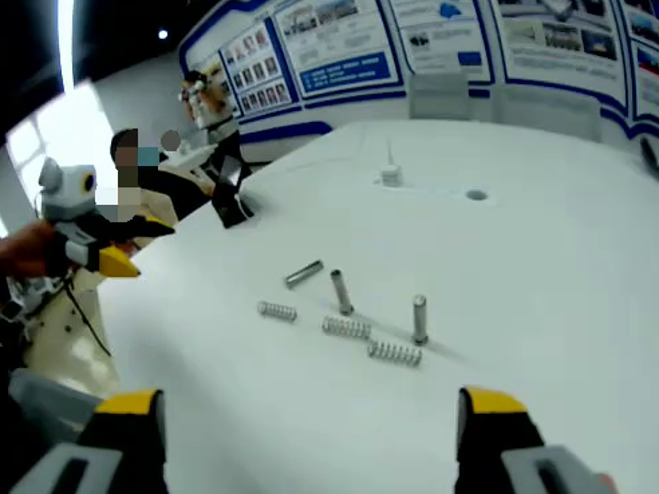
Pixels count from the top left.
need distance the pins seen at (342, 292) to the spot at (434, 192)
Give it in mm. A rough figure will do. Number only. 302
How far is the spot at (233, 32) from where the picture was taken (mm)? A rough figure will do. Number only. 2501
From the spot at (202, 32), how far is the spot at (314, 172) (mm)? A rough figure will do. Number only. 3828
